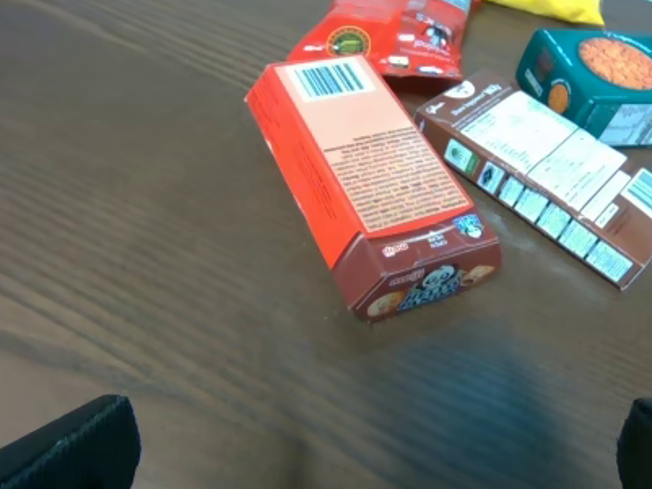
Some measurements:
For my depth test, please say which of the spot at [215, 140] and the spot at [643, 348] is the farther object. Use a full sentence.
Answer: Depth comparison of the spot at [215, 140] and the spot at [643, 348]: the farther is the spot at [215, 140].
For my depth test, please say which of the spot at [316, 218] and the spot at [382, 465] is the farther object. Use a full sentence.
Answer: Depth comparison of the spot at [316, 218] and the spot at [382, 465]: the farther is the spot at [316, 218].
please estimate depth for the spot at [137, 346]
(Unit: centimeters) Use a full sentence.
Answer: The picture puts the spot at [137, 346] at a depth of 22.4 cm.
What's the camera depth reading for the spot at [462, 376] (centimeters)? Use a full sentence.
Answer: From the lens, the spot at [462, 376] is about 22.9 cm away.
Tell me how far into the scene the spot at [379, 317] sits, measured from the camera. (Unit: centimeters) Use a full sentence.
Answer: Looking through the camera, the spot at [379, 317] is about 24.0 cm away.
